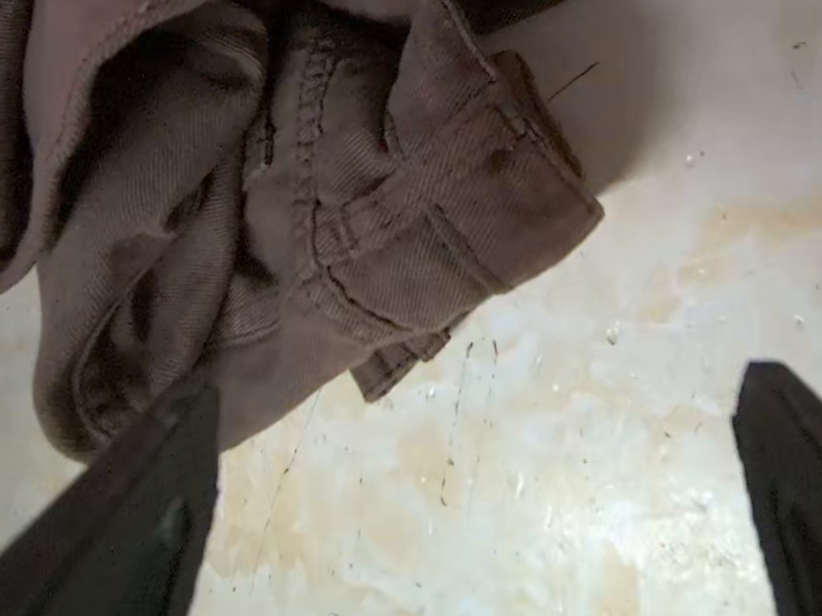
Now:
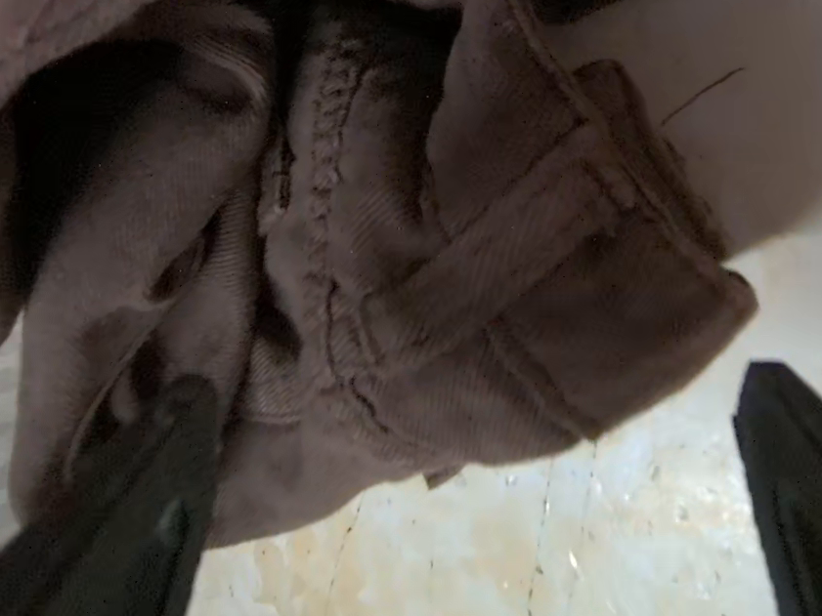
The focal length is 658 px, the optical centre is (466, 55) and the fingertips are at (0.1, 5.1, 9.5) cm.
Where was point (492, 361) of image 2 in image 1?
[432, 237]
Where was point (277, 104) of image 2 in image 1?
[267, 86]
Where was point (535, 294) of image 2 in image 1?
[461, 187]
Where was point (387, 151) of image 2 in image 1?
[360, 108]
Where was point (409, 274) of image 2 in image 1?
[376, 184]
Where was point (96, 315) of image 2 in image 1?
[122, 237]
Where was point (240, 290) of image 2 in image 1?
[225, 233]
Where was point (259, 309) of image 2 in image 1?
[237, 252]
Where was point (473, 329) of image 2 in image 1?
[420, 215]
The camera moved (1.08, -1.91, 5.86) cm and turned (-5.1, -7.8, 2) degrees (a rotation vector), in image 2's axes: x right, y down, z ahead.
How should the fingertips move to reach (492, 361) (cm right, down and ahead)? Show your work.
Match in image 1: (432, 237)
Lens distortion: small
Corrected for the turn = (432, 237) rotated by (5.1, 7.8, -2) degrees = (527, 175)
Disparity in y = 175 - 361 = -186 px
Pixels from centre = 175 - 55 = 120 px
Depth = (focal length * move down - pixels from centre * move ahead) / disparity = (658 * (-1.91) - 120 * 5.86) / (-186) = (-1256.78 - 703.2) / (-186) = -1959.98 / (-186) = 10.5 cm
Right of the camera: about 0.4 cm
Down from the camera: about 4.6 cm
Offset = (right, down, depth) - fingertips = (0.4, 4.6, 10.5) - (0.1, 5.1, 9.5) = (0.3, -0.5, 1.0) cm
Between the fingers? maybe
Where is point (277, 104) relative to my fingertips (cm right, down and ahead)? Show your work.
Match in image 1: (267, 86)
Lens distortion: small
Corrected for the turn = (267, 86) rotated by (5.1, 7.8, -2) degrees = (362, 32)
Disparity in x = 362 - 277 = 85 px
Pixels from centre = 362 - 466 = -104 px
Depth = (focal length * move right - pixels from centre * move ahead) / disparity = (658 * 1.08 - (-104) * 5.86) / 85 = (710.64 - (-609.44)) / 85 = 1320.08 / 85 = 15.5 cm
Right of the camera = (x - centre x) * depth / focal length = (277 - 466) * 15.5 / 658 = -4.5 cm
Down from the camera = (y - centre y) * depth / focal length = (104 - 55) * 15.5 / 658 = 1.2 cm
Offset = (right, down, depth) - fingertips = (-4.5, 1.2, 15.5) - (0.1, 5.1, 9.5) = (-4.6, -3.9, 6.0) cm
Between the fingers? no
